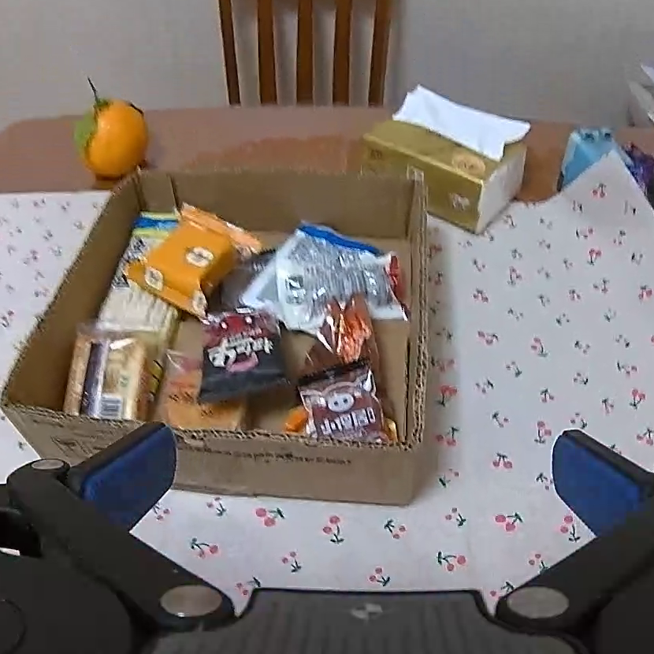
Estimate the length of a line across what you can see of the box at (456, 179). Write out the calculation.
Real span: about 15.3 cm
Edge pixels: (361, 164), (518, 190)
Span in the image = sqrt((518 - 361)^2 + (190 - 164)^2) = 159 px
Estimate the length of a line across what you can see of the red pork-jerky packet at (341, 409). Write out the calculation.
Real span: about 4.3 cm
Edge pixels: (310, 418), (378, 399)
Span in the image = sqrt((378 - 310)^2 + (418 - 399)^2) = 71 px
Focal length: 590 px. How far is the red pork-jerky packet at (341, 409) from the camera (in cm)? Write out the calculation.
Distance from the camera = focal length * real span / span in the image = 590 * 4.3 / 71 = 35.7 cm
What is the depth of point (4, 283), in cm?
47.6
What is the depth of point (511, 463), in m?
0.372
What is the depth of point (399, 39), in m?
1.259
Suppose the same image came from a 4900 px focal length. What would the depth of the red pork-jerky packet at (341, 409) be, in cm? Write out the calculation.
Distance from the camera = focal length * real span / span in the image = 4900 * 4.3 / 71 = 296.8 cm
